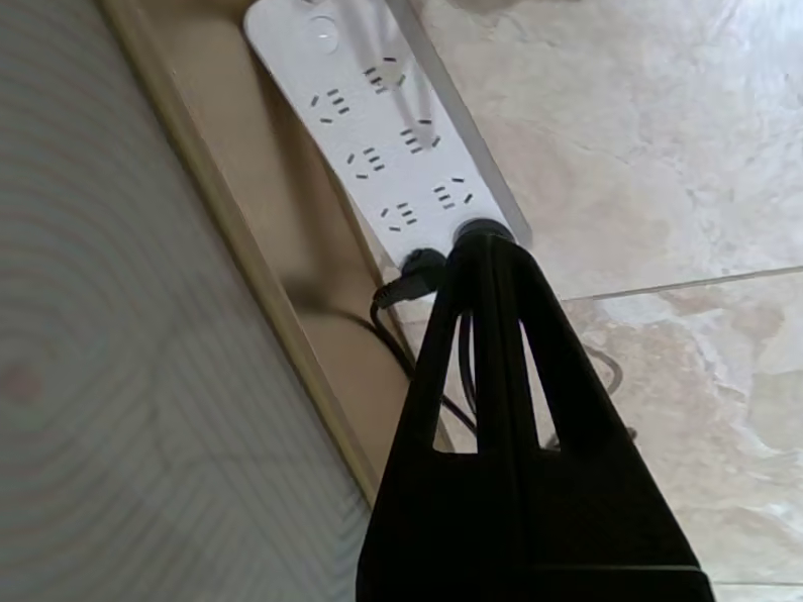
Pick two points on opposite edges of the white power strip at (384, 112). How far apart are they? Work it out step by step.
Real size ≈ 10.0 cm
Endpoints: (319, 150), (449, 76)
Apparent size = √((449 - 319)² + (150 - 76)²) = 150 px
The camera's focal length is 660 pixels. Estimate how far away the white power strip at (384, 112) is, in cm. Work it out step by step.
Depth = focal length × real size / apparent size = 660 × 10.0 / 150 = 44.0 cm
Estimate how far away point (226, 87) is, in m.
0.405
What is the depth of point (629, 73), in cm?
39.5
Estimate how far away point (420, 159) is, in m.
0.430
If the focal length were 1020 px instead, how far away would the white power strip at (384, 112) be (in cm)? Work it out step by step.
Depth = focal length × real size / apparent size = 1020 × 10.0 / 150 = 68.0 cm
